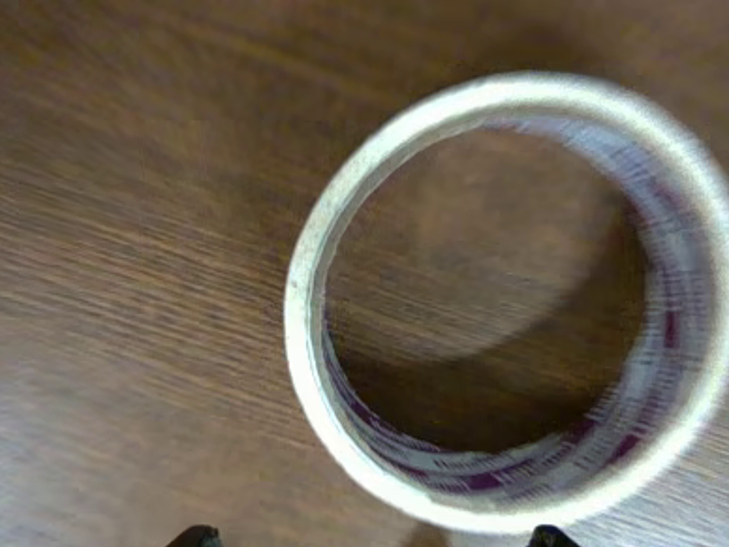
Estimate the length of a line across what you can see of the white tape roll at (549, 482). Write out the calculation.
Physical size ≈ 8.9 cm
Edge pixels: (362, 146), (676, 460)
Size in the image = sqrt((676 - 362)^2 + (460 - 146)^2) = 444 px
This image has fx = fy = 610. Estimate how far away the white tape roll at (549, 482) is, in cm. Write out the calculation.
Distance from the camera = focal length * physical size / size in the image = 610 * 8.9 / 444 = 12.2 cm
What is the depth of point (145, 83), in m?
0.127
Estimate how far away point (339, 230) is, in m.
0.117
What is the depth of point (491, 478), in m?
0.140
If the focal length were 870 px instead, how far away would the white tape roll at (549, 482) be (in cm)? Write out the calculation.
Distance from the camera = focal length * physical size / size in the image = 870 * 8.9 / 444 = 17.4 cm
